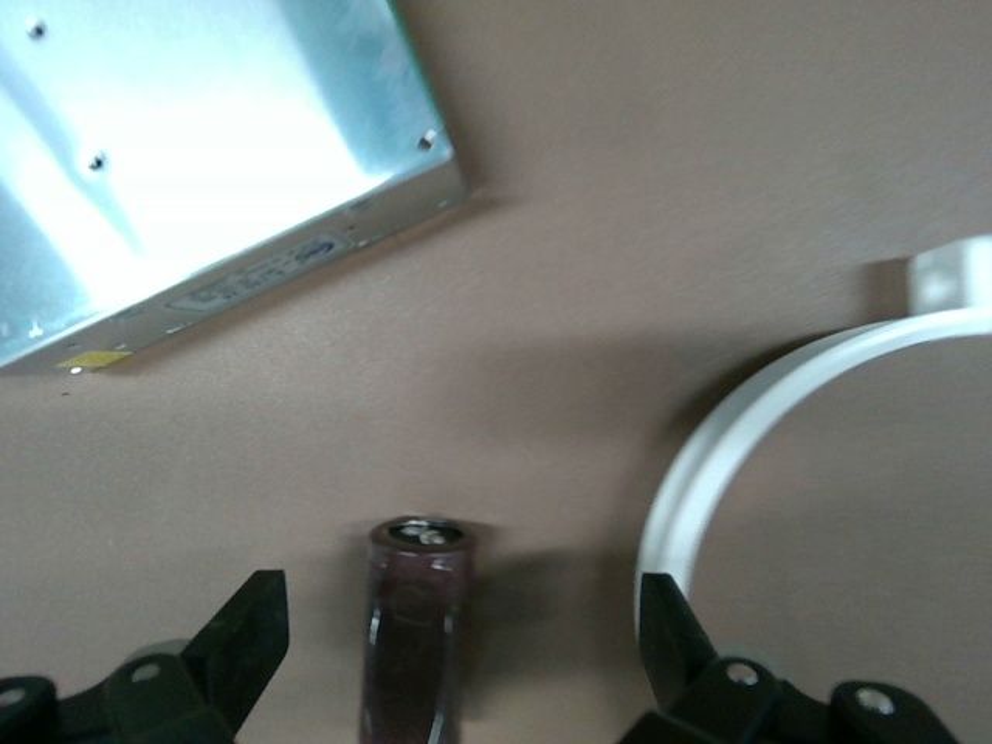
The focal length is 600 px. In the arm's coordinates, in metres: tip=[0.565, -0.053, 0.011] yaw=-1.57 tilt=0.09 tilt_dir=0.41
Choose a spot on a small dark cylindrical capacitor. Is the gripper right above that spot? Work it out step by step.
Small dark cylindrical capacitor: pixel (419, 554)
Spot straight below the gripper: (463, 605)
Error right in the picture ≈ -0.010 m
Error up in the picture ≈ 0.017 m
Picture right, in the arm's axes = (cos(yaw), sin(yaw)) = (cos(-1.57), sin(-1.57)) = (0.001, -1.000)
Picture up, in the arm's axes = (-sin(yaw), cos(yaw)) = (1.000, 0.001)
Move = error right × picture right + error up × picture up = -0.010 × (0.001, -1.000) + 0.017 × (1.000, 0.001) = (0.017, 0.010) m
Target = tip + move = (0.565, -0.053) + (0.017, 0.010) = (0.582, -0.043) m
Distance to move = √(0.017² + 0.010²) = 0.01972 m
Lined up (within 0.02 m)? 0.01972 < 0.02, so yes
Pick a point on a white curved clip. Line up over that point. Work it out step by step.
White curved clip: pixel (949, 278)
Spot straight below the gripper: (463, 605)
Error right in the picture ≈ 0.129 m
Error up in the picture ≈ 0.086 m
Picture right, in the arm's axes = (cos(yaw), sin(yaw)) = (cos(-1.57), sin(-1.57)) = (0.001, -1.000)
Picture up, in the arm's axes = (-sin(yaw), cos(yaw)) = (1.000, 0.001)
Move = error right × picture right + error up × picture up = 0.129 × (0.001, -1.000) + 0.086 × (1.000, 0.001) = (0.086, -0.129) m
Target = tip + move = (0.565, -0.053) + (0.086, -0.129) = (0.651, -0.182) m
Distance to move = √(0.086² + (-0.129)²) = 0.155 m
Lined up before the move (within 0.02 m)? 0.155 ≥ 0.02, so no
